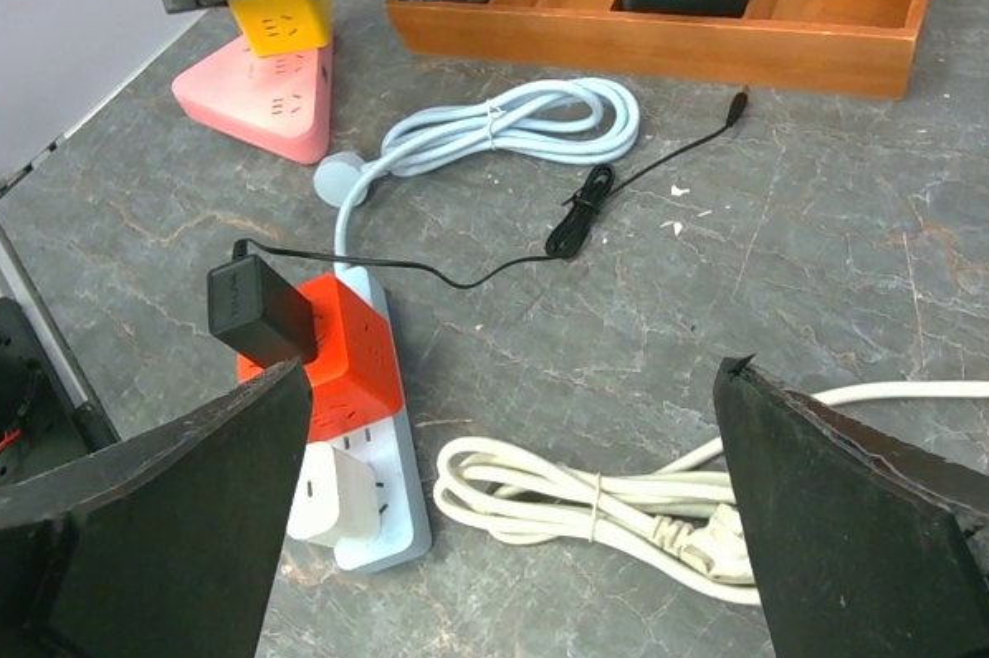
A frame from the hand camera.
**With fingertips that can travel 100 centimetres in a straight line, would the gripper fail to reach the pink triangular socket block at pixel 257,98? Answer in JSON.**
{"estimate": false}

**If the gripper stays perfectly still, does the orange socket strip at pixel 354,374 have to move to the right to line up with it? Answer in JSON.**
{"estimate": true}

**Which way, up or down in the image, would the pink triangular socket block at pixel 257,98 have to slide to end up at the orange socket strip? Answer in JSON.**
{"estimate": "down"}

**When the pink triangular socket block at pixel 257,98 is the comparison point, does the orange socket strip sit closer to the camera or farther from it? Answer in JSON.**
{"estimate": "closer"}

